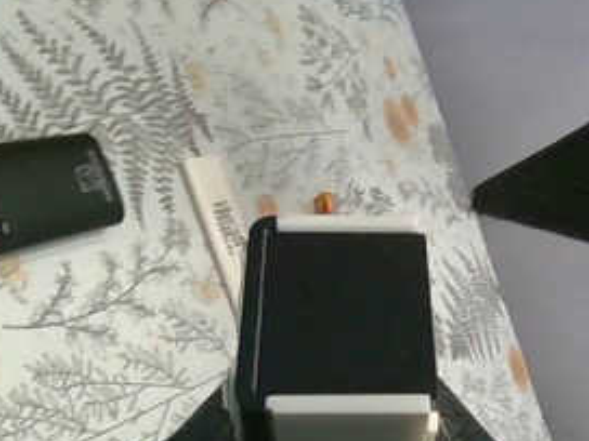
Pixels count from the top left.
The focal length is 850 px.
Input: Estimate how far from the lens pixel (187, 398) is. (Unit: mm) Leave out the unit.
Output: 362
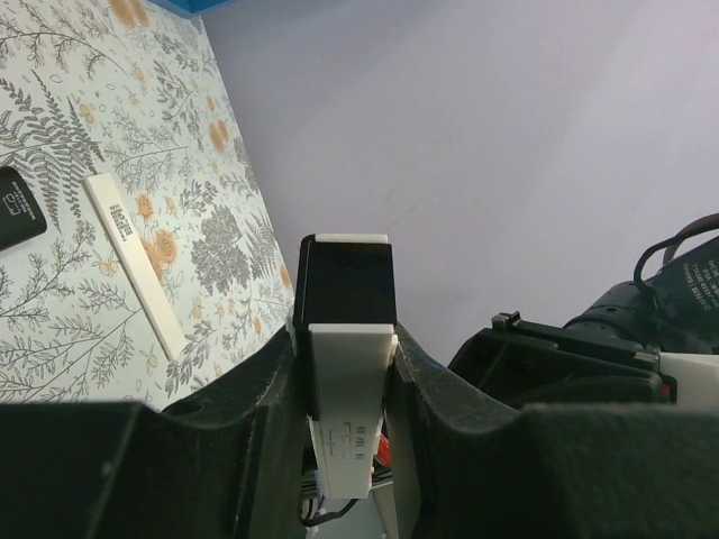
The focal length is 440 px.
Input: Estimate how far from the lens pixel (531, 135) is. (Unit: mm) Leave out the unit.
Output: 691
